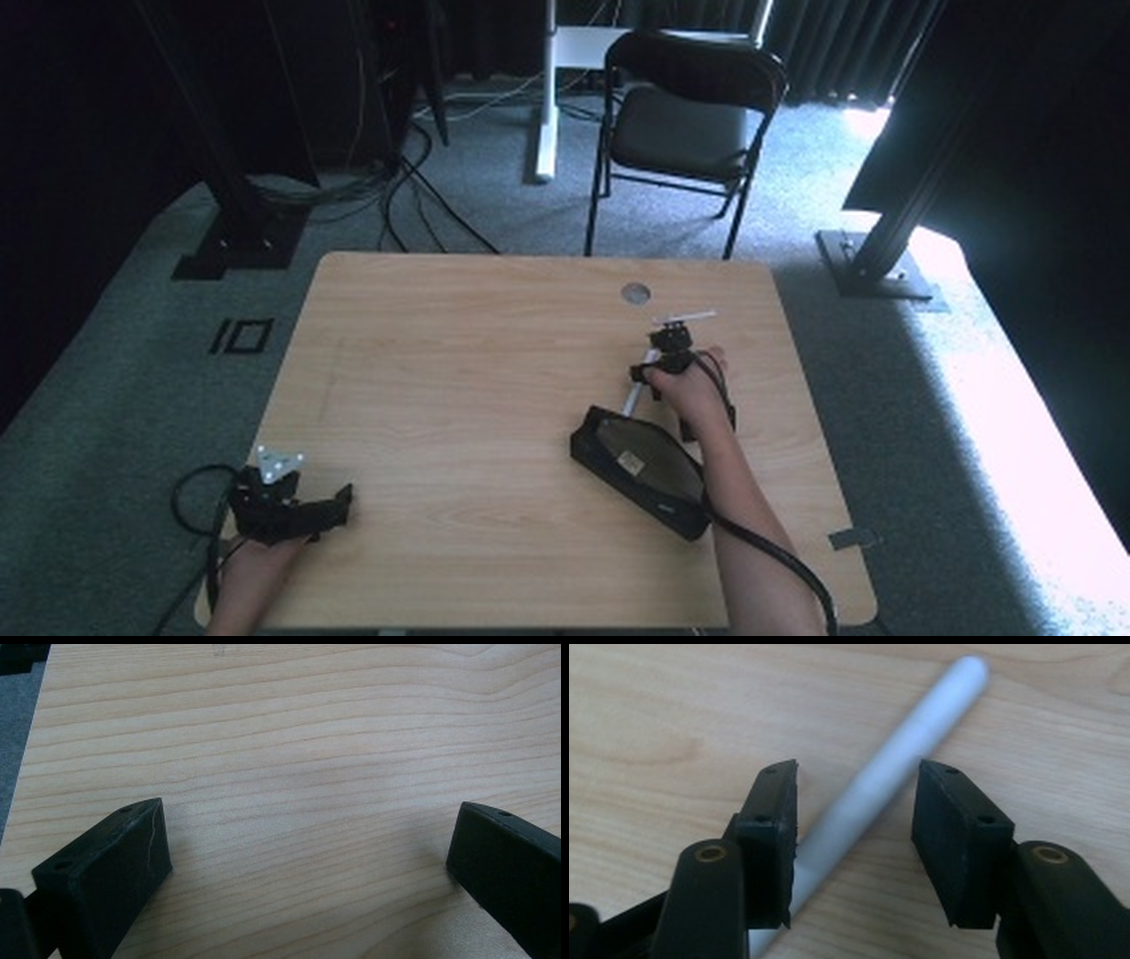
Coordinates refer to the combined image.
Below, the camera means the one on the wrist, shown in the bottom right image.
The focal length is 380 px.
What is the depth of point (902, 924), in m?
0.107
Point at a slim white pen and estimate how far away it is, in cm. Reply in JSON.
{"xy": [904, 751], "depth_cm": 11.0}
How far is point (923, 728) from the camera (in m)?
0.111
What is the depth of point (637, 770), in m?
0.134
